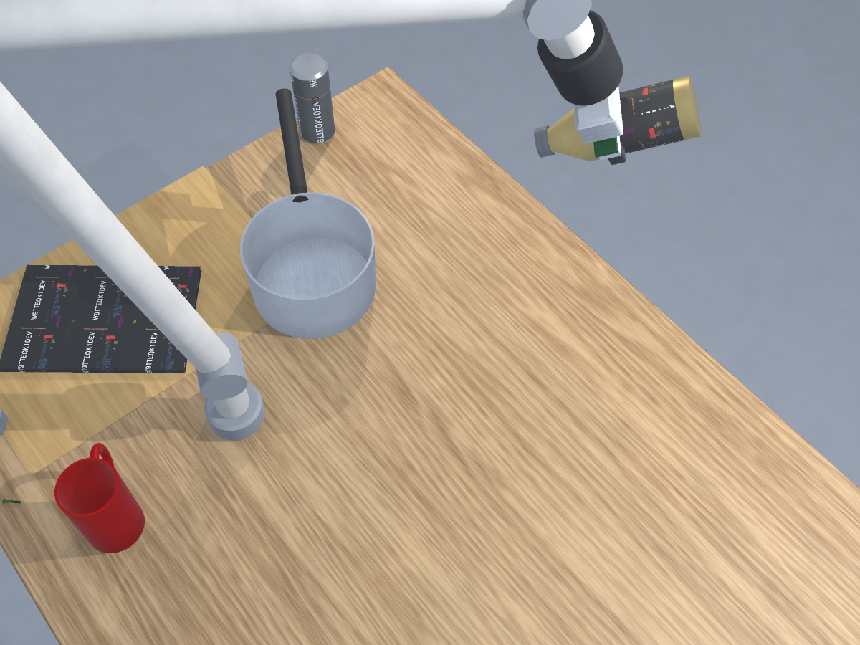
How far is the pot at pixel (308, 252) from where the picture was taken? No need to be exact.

1.3 m

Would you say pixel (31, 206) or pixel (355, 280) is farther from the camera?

pixel (31, 206)

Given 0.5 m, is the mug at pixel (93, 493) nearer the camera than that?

no

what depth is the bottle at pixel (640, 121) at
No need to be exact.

0.9 m

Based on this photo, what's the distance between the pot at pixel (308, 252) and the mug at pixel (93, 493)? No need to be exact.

0.4 m

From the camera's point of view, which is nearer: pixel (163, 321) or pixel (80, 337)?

pixel (163, 321)

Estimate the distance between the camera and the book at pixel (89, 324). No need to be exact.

1.3 m

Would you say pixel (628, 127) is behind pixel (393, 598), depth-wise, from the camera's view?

no

